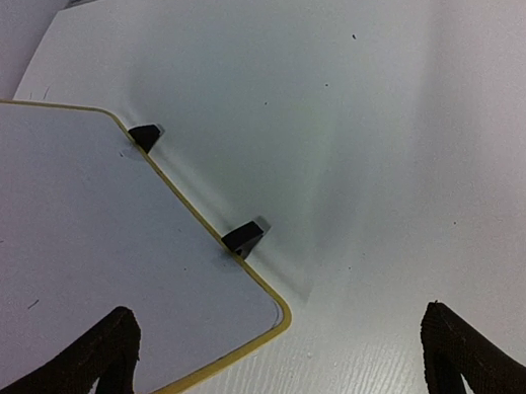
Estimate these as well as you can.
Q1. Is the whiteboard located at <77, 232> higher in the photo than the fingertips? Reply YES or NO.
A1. YES

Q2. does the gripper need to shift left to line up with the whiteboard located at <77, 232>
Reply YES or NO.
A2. YES

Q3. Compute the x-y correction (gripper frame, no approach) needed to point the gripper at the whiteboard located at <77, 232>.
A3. Left: 0.133 m / down: 0.046 m

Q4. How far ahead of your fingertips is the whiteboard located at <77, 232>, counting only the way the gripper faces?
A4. Approximately 0.091 m

